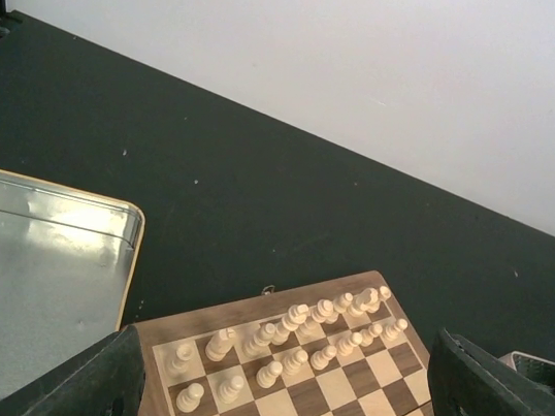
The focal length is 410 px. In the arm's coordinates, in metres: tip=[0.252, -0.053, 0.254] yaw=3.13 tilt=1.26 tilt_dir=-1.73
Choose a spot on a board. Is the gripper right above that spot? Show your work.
Board: at (358, 409)
Where the gripper would land: below the image
Gap right in the image ≈ 0.169 m
Gap up in the image ≈ 0.082 m
Image right, in the arm's axes = (cos(yaw), sin(yaw)) = (cos(3.13), sin(3.13)) = (-1.000, 0.012)
Image up, in the arm's axes = (-sin(yaw), cos(yaw)) = (-0.012, -1.000)
Move = gap right × image right + gap up × image up = 0.169 × (-1.000, 0.012) + 0.082 × (-0.012, -1.000) = (-0.170, -0.080) m
Target = tip + move = (0.252, -0.053) + (-0.170, -0.080) = (0.082, -0.133) m
Length of the move = √((-0.170)² + (-0.080)²) = 0.188 m
Lined up (within 0.02 m)? 0.188 ≥ 0.02, so no
